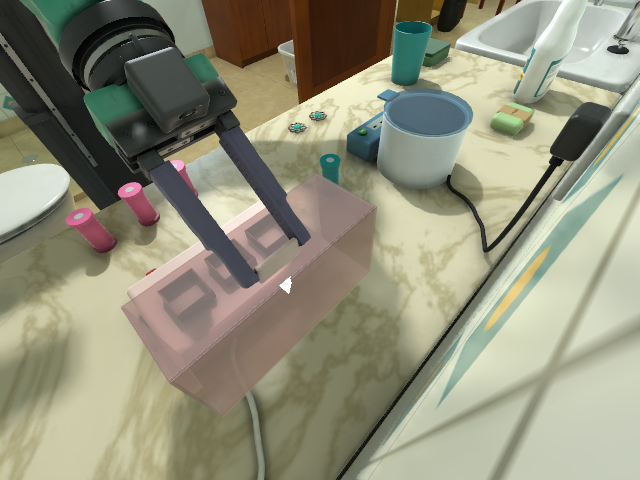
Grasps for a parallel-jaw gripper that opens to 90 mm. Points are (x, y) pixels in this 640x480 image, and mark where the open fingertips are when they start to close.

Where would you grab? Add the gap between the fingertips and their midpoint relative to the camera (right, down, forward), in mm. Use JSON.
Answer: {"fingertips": [[122, 213], [157, 196]], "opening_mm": 53, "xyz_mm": [-270, -52, 458]}

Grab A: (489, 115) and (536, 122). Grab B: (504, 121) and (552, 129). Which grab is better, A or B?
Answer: A

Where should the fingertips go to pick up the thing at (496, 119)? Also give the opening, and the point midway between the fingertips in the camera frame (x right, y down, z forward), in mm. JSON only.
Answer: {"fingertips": [[491, 116], [530, 129]], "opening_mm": 76, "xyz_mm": [376, -232, 604]}

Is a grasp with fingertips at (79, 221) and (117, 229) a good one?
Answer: Yes

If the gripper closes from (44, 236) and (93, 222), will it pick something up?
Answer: No

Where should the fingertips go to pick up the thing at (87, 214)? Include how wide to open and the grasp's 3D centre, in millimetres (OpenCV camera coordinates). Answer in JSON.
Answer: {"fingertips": [[74, 242], [110, 220]], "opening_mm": 52, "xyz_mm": [-318, -12, 428]}

